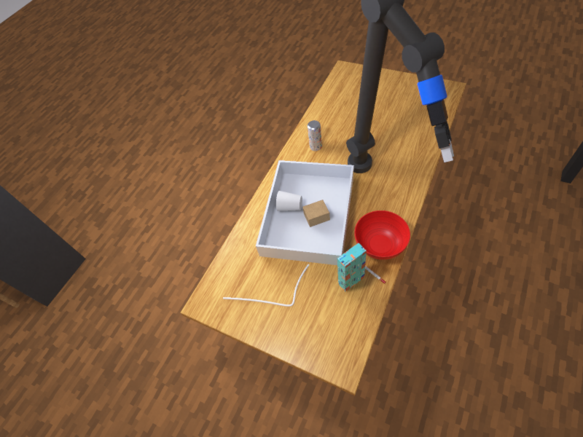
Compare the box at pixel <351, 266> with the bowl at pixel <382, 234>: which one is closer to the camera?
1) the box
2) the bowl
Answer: 1
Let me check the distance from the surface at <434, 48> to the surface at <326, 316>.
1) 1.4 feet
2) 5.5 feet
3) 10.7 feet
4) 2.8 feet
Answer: 4
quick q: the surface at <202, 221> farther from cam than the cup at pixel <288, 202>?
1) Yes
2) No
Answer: 1
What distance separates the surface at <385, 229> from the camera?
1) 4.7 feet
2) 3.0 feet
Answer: 1
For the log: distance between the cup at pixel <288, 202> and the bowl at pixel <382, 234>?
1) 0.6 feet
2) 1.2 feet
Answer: 2
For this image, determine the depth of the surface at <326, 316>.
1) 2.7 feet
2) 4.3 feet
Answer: 2
